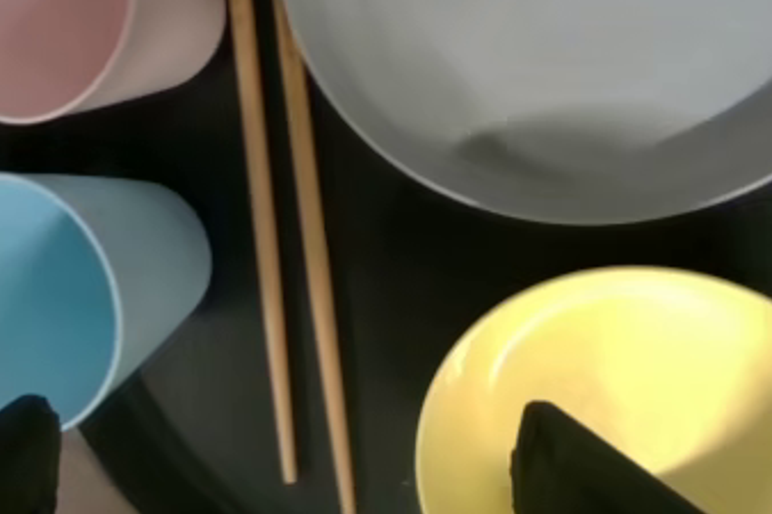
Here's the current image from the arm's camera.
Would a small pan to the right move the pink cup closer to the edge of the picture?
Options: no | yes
yes
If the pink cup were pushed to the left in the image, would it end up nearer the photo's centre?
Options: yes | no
no
